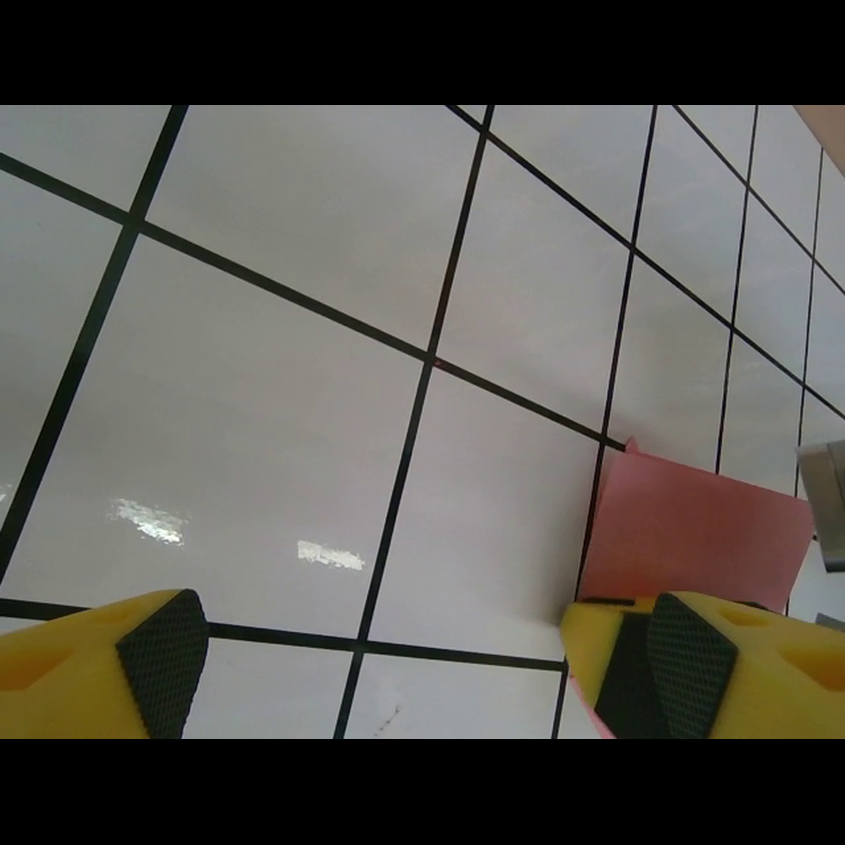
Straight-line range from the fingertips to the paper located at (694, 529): 17.8 centimeters.
